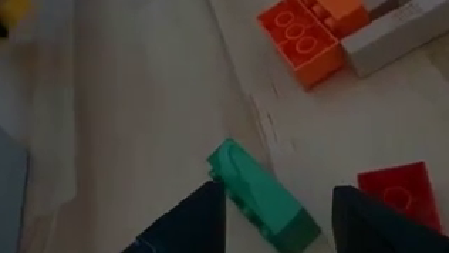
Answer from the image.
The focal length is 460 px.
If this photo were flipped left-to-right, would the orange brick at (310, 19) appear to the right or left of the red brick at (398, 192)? Right
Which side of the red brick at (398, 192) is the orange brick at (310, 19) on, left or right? Left
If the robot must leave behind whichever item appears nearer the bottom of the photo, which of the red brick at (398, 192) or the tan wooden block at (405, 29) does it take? The tan wooden block
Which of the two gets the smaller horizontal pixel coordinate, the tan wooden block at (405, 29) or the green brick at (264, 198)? The green brick
